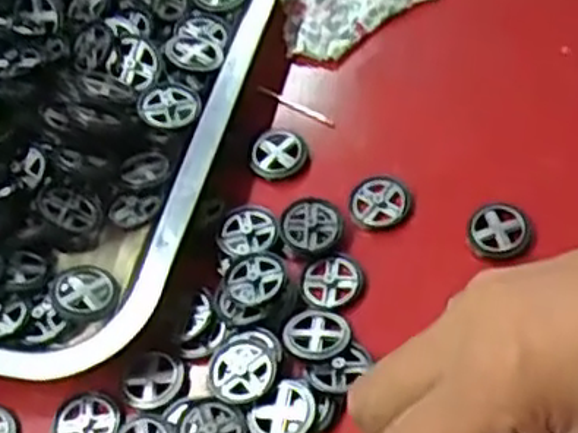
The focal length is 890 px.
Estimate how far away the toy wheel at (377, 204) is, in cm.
39.8
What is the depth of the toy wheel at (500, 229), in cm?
38.5
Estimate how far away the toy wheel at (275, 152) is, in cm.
41.6
